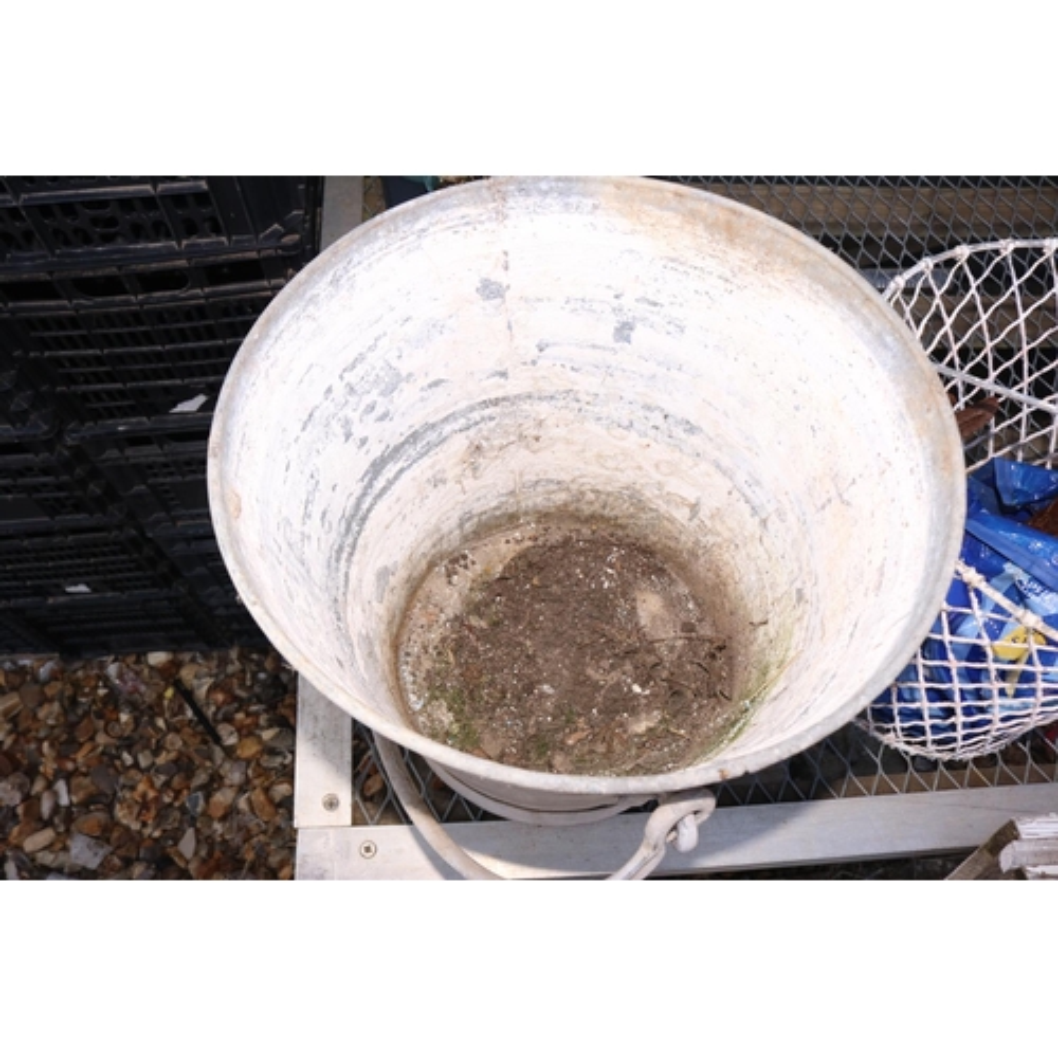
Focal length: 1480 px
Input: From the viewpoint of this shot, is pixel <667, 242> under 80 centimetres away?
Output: Yep.
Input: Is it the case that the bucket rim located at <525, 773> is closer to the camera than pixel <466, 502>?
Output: Yep.
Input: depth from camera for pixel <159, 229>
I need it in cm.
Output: 65.9 centimetres from the camera.
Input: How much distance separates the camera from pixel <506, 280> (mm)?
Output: Close to 668 millimetres.
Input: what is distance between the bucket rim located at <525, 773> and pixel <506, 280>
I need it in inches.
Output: Somewhere around 9.5 inches.
